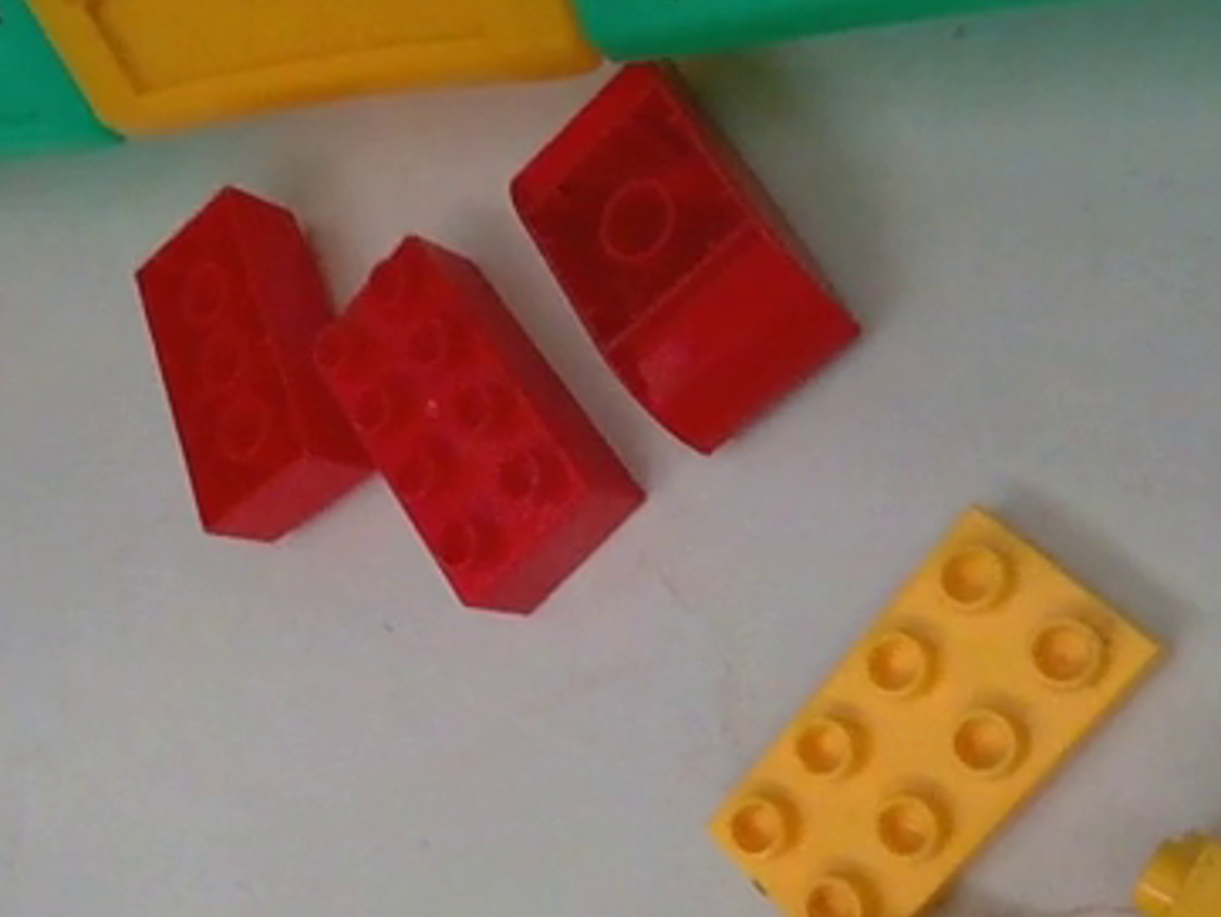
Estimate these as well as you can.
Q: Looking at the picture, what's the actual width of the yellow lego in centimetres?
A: around 3.0 cm
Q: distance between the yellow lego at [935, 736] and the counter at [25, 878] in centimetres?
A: around 23.1 cm
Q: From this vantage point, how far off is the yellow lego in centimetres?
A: around 18.4 cm
